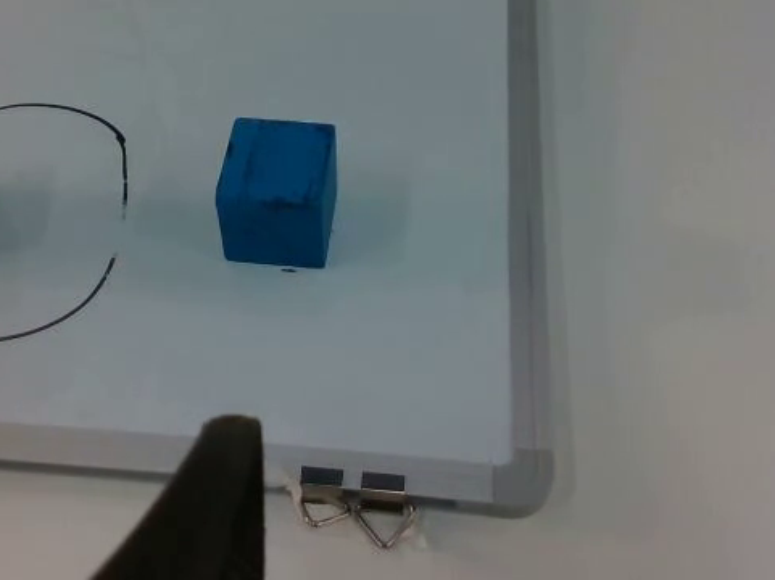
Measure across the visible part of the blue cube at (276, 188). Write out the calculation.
Actual span ≈ 6.7 cm
Opposite edges: (271, 265), (281, 122)
Span in the image = √((281 - 271)² + (265 - 122)²) = 143 px
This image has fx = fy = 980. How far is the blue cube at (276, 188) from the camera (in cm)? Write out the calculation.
Depth = focal length · actual span / span in the image = 980 · 6.7 / 143 = 45.9 cm
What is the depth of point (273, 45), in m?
0.569
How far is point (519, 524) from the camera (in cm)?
38.4
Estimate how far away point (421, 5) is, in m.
0.583
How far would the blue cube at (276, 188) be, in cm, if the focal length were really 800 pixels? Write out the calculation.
Depth = focal length · actual span / span in the image = 800 · 6.7 / 143 = 37.5 cm
